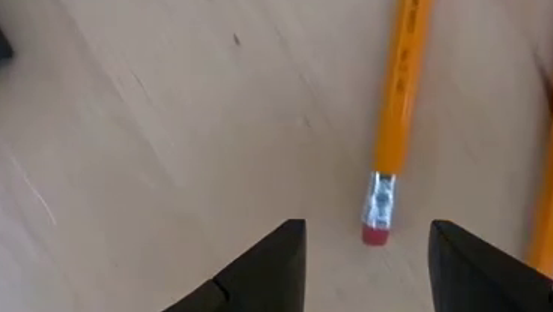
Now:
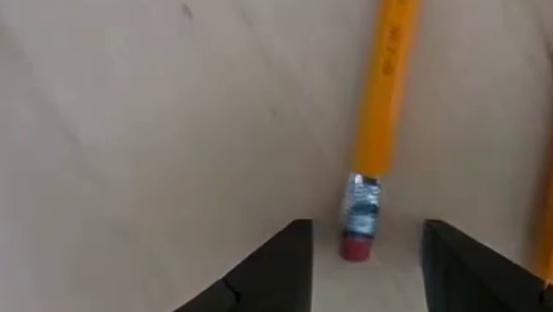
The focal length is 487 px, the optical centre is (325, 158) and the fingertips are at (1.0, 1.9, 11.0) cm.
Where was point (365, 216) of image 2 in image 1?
[383, 207]
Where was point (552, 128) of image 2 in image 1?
[542, 129]
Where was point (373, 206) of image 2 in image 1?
[390, 199]
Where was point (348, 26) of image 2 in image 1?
[367, 50]
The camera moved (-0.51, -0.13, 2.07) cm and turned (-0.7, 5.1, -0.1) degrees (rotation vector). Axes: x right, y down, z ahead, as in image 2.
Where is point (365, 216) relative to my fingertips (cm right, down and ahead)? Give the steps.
Same point in image 1: (383, 207)
Lens distortion: small
Without the rotation = (383, 207) rotated by (0.7, -5.1, 0.1) degrees = (339, 201)
Disparity in x = 339 - 365 = -26 px
Pixels from centre = 339 - 325 = 14 px
Depth = (focal length × move right - pixels from centre × move ahead) / disparity = (487 × (-0.51) - 14 × 2.07) / (-26) = (-248.37 - 28.98) / (-26) = -277.35 / (-26) = 10.7 cm
Right of the camera = (x - centre x) × depth / focal length = (365 - 325) × 10.7 / 487 = 0.9 cm
Down from the camera = (y - centre y) × depth / focal length = (216 - 158) × 10.7 / 487 = 1.3 cm
From the fingertips = (right, down, depth) - fingertips = (0.9, 1.3, 10.7) - (1.0, 1.9, 11.0) = (-0.1, -0.6, -0.3) cm
Would the fingertips close on that exact spot? yes
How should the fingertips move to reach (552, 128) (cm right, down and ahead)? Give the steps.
Same point in image 1: (542, 129)
Lens distortion: small
Without the rotation = (542, 129) rotated by (0.7, -5.1, 0.1) degrees = (492, 124)
Disparity in x = 492 - 552 = -60 px
Pixels from centre = 492 - 325 = 167 px
Depth = (focal length × move right - pixels from centre × move ahead) / disparity = (487 × (-0.51) - 167 × 2.07) / (-60) = (-248.37 - 345.69) / (-60) = -594.06 / (-60) = 9.9 cm
Right of the camera = (x - centre x) × depth / focal length = (552 - 325) × 9.9 / 487 = 4.6 cm
Down from the camera = (y - centre y) × depth / focal length = (128 - 158) × 9.9 / 487 = -0.6 cm
From the fingertips = (right, down, depth) - fingertips = (4.6, -0.6, 9.9) - (1.0, 1.9, 11.0) = (3.6, -2.5, -1.1) cm
Would the fingertips close on that exact spot? no
